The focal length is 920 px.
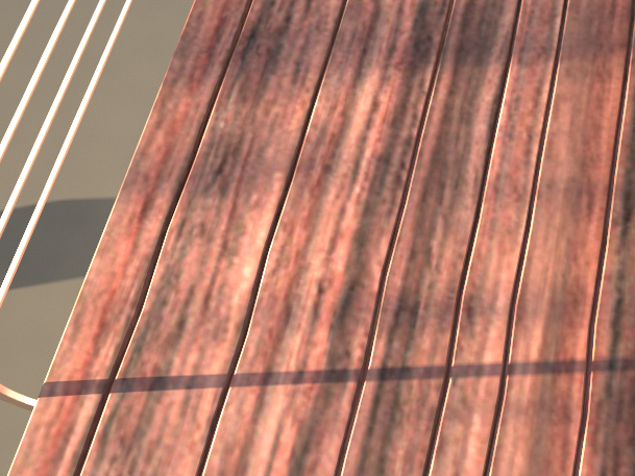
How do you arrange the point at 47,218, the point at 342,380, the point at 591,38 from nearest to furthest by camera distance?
the point at 342,380 < the point at 591,38 < the point at 47,218

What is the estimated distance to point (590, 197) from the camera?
4.74ft

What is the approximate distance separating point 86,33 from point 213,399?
57cm

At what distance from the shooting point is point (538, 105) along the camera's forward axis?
1527 millimetres

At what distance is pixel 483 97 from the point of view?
1534 millimetres

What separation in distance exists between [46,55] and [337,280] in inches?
20.5

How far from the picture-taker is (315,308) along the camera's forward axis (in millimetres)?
1355

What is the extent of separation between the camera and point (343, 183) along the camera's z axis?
4.78ft

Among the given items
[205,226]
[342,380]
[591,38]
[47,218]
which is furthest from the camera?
[47,218]

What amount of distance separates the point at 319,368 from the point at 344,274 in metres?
0.15

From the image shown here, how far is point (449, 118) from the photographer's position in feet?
4.97

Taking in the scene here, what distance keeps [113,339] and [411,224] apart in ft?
1.58

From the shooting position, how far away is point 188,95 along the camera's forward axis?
1.53m

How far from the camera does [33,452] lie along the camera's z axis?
1255 mm

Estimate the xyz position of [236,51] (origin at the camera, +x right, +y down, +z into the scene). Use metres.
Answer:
(-0.14, -0.32, 1.58)

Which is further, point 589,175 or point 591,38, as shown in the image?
point 591,38

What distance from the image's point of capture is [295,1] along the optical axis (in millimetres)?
1629

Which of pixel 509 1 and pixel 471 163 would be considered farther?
pixel 509 1

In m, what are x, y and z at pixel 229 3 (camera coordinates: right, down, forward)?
(-0.15, -0.41, 1.63)

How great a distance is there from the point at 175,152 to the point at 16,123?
0.33 meters

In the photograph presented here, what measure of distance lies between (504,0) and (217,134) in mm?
564

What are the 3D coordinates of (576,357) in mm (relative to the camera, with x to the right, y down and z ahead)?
(369, 171, 1321)
